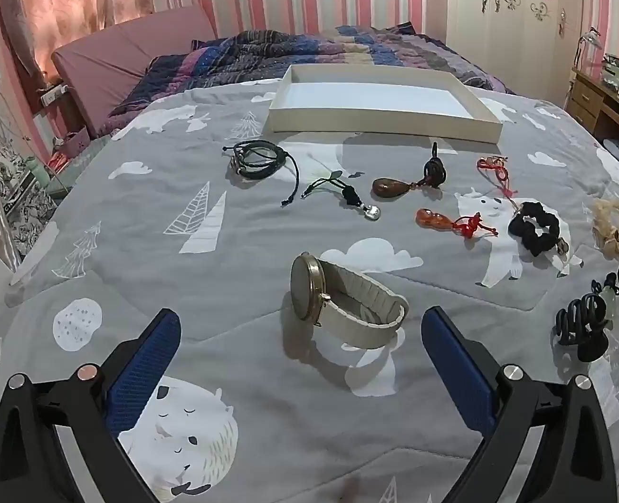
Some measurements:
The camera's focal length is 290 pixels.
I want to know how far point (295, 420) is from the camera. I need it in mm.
Approx. 153 millimetres

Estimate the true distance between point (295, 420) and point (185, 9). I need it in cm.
Approx. 301.4 centimetres

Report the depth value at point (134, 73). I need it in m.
Approx. 1.343 metres

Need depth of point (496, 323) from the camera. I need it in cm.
Approx. 18.2 centimetres

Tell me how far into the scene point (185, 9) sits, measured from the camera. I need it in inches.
Approx. 71.0 inches

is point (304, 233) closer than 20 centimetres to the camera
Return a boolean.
False

